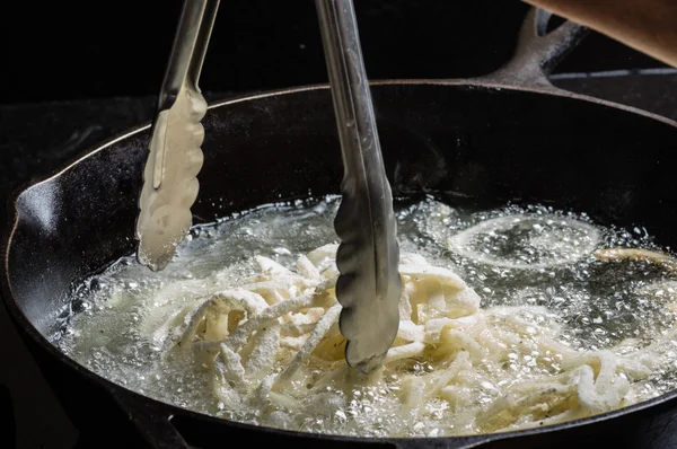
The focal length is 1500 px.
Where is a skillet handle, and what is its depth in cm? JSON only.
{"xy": [537, 52], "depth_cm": 73.1}
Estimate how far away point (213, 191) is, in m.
0.704
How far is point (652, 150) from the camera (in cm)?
68.9
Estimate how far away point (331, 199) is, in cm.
71.6
